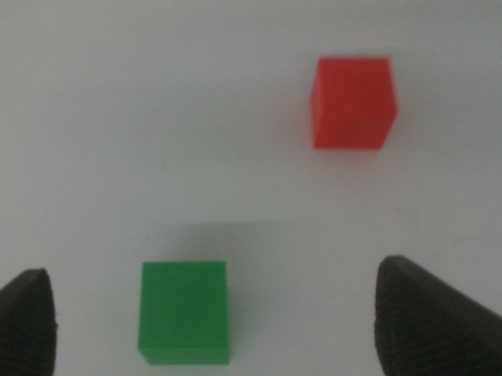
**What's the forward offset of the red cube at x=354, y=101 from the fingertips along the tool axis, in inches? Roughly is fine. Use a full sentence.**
Measured along the approach axis, the fingertips are short of the red cube at x=354, y=101 by 10 inches.

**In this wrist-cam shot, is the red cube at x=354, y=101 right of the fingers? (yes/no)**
Yes.

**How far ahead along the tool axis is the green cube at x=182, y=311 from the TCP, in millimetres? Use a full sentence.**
The approach depth from the fingertips to the green cube at x=182, y=311 is about 145 millimetres.

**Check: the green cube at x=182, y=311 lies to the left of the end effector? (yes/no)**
Yes.

